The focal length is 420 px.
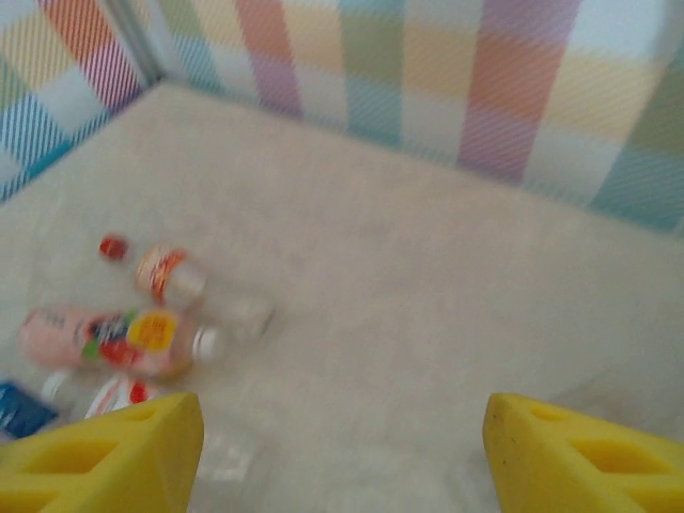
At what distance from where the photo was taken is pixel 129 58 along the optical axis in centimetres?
76.6

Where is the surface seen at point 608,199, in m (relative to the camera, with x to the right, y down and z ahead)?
(0.326, -0.070, 0.499)

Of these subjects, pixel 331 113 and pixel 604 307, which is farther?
pixel 331 113

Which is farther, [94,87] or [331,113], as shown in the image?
[94,87]

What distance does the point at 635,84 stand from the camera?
1.306 ft

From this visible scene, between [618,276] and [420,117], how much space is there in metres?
0.303

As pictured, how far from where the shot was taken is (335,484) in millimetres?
357

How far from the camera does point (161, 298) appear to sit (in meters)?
0.438

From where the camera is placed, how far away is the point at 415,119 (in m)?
0.567

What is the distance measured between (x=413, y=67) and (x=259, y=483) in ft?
1.583

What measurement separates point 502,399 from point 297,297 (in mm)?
393

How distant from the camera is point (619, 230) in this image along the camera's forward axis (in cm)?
47.4

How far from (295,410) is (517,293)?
258mm

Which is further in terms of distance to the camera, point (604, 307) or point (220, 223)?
point (220, 223)

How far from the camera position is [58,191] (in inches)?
24.47

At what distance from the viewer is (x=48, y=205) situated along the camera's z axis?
0.606m

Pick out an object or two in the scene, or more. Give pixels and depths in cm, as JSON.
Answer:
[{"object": "orange-labelled bottle", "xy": [171, 276], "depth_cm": 43.2}, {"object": "pink bottle", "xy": [96, 337], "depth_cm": 39.6}]

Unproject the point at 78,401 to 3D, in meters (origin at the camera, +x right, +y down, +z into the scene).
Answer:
(-0.235, 0.130, 0.378)
